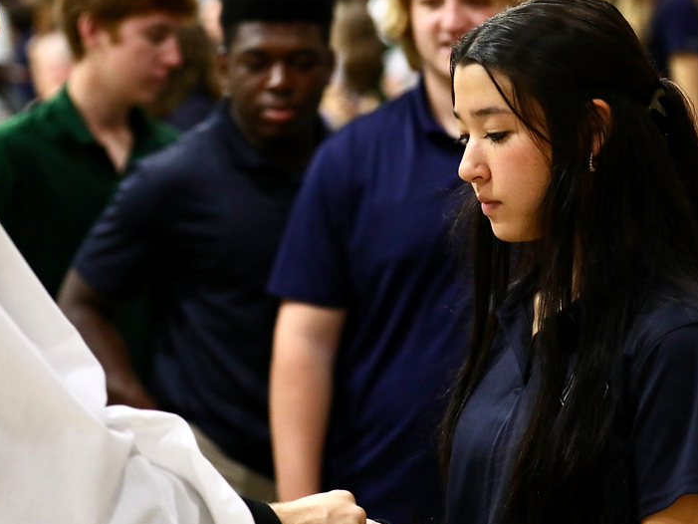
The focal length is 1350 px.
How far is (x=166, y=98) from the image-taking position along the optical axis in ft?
16.5

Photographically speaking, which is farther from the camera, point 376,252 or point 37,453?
point 376,252

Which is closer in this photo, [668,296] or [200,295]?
[668,296]

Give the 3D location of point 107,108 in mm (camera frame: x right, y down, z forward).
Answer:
(-672, -428, 3748)

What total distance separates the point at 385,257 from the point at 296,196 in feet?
1.53

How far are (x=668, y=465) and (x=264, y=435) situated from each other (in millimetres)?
1503

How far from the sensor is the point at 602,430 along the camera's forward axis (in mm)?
1728

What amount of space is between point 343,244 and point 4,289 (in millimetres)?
1201

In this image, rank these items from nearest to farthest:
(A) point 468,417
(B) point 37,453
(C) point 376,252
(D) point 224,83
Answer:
(B) point 37,453
(A) point 468,417
(C) point 376,252
(D) point 224,83

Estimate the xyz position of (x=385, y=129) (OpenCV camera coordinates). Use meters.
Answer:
(0.08, -0.29, 2.89)

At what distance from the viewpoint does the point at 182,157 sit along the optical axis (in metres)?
3.16

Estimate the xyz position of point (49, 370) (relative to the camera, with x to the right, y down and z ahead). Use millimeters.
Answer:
(-362, 130, 1646)

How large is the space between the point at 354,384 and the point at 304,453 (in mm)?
179

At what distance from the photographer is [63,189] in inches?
140

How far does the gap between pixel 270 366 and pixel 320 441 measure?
31 centimetres

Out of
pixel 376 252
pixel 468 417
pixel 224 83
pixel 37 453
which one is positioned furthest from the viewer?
pixel 224 83

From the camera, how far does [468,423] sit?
1965 millimetres

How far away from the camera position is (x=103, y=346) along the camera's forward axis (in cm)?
307

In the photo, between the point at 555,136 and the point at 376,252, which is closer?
the point at 555,136

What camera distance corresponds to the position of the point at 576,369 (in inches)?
70.8

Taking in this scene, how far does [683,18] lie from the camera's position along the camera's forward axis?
497 centimetres

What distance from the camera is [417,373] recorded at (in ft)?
9.00

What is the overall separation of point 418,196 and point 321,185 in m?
0.21
